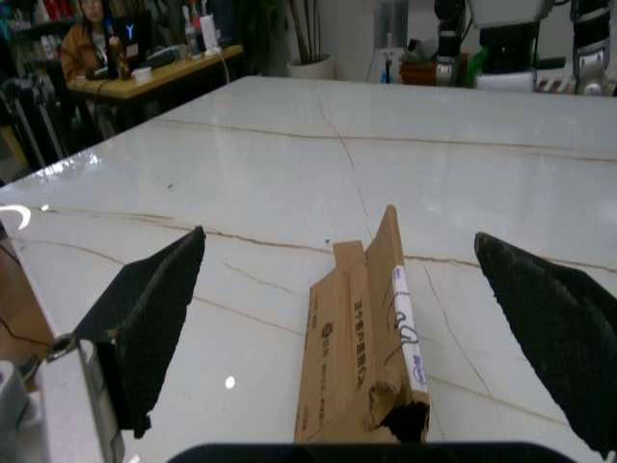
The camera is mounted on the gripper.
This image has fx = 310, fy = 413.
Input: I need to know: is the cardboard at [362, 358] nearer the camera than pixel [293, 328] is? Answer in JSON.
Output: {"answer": true}
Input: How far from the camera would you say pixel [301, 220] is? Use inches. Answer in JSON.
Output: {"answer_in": 17.2}
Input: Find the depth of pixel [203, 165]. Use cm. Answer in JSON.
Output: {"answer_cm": 63.5}
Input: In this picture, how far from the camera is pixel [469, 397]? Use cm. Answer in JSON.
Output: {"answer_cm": 23.5}
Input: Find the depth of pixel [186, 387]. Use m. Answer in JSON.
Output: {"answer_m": 0.279}
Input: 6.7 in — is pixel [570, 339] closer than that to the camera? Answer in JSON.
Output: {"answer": true}
